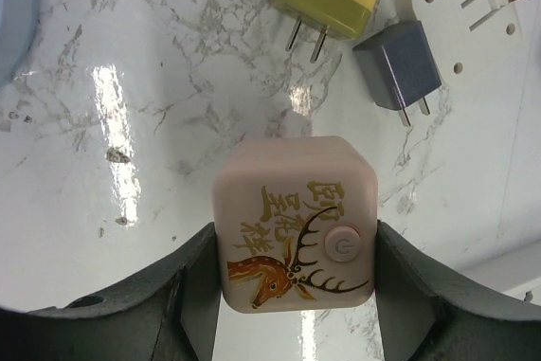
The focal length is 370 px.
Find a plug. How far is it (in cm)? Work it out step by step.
Position in the image: (394, 59)
Endpoints: (369, 88), (434, 62)
Size in the image = √((434 - 369)² + (88 - 62)²) = 70 px
Real size ≈ 3.4 cm
Distance from the camera = focal length × real size / size in the image = 370 × 3.4 / 70 = 18.0 cm
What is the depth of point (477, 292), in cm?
8.2
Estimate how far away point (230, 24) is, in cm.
17.1
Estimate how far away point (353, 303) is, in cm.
13.7
